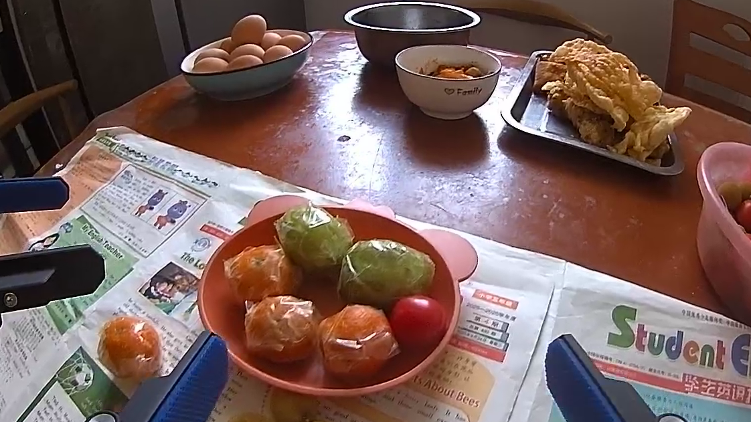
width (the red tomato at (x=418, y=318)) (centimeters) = 3
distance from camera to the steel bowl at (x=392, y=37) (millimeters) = 471
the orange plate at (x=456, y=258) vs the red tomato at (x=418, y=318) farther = orange plate
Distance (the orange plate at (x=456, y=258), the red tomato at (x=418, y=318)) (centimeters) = 6
